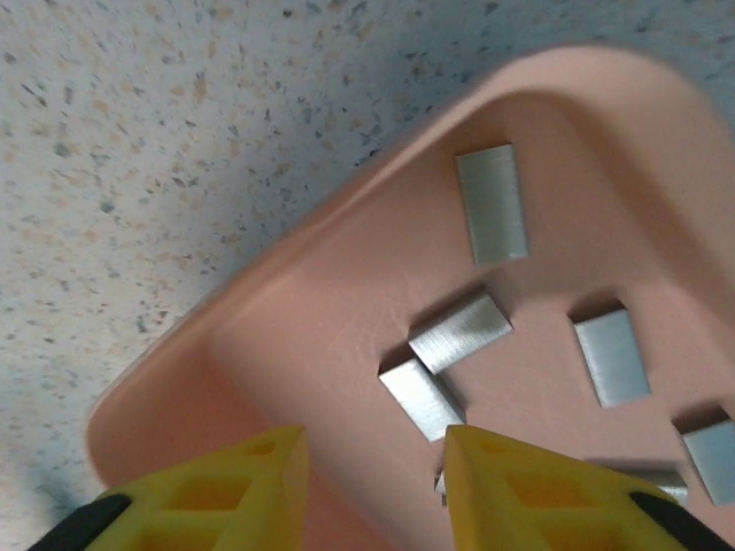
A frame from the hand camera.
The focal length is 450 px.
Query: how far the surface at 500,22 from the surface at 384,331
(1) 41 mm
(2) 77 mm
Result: 2
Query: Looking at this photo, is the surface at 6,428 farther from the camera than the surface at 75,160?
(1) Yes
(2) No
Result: 1
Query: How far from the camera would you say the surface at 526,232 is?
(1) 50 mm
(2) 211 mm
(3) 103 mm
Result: 3
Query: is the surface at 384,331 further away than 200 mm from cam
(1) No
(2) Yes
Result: 1
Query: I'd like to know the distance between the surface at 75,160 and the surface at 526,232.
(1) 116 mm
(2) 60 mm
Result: 1
